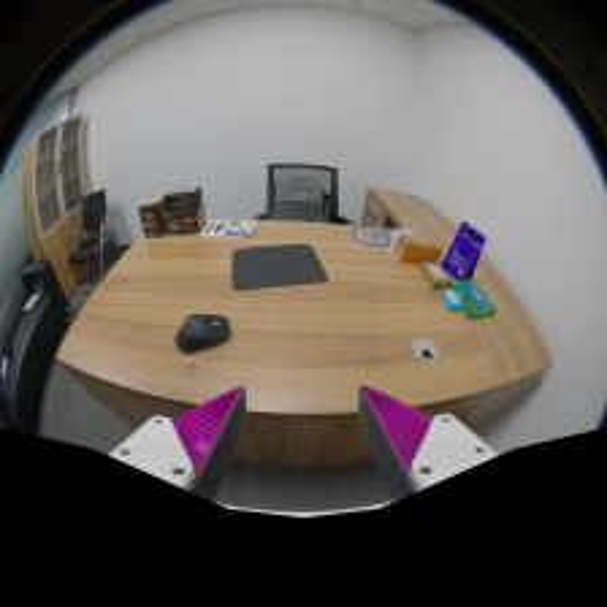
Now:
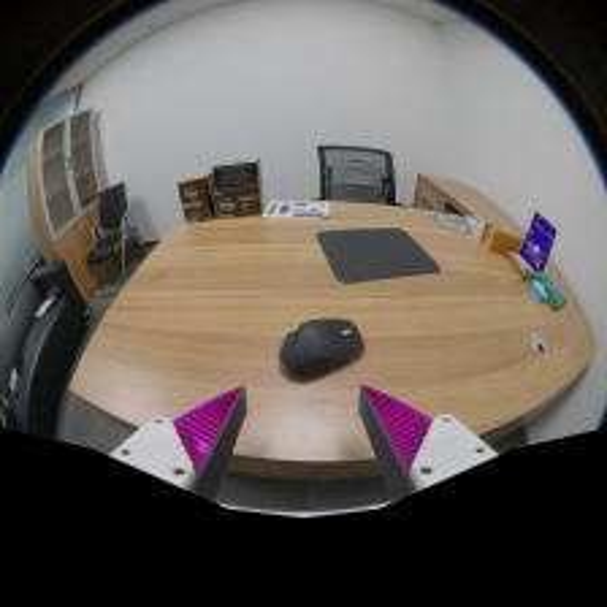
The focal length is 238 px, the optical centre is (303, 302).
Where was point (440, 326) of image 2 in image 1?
[301, 325]
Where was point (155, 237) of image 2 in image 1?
[130, 240]
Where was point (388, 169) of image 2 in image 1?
[332, 185]
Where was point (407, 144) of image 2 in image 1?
[364, 159]
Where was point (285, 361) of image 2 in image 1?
[178, 339]
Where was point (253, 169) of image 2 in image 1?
[194, 196]
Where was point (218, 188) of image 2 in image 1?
[167, 211]
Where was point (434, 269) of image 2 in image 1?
[323, 279]
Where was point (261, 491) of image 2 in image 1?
hidden
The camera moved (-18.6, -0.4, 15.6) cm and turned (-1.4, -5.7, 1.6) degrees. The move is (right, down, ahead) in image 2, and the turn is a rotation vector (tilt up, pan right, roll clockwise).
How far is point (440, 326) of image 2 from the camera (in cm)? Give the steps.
In image 1: (301, 325)
Lens distortion: too large to triangulate
Estimated depth ~ 35.7 cm
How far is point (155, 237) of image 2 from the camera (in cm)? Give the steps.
In image 1: (130, 240)
Lens distortion: too large to triangulate
Estimated depth ~ 205.0 cm
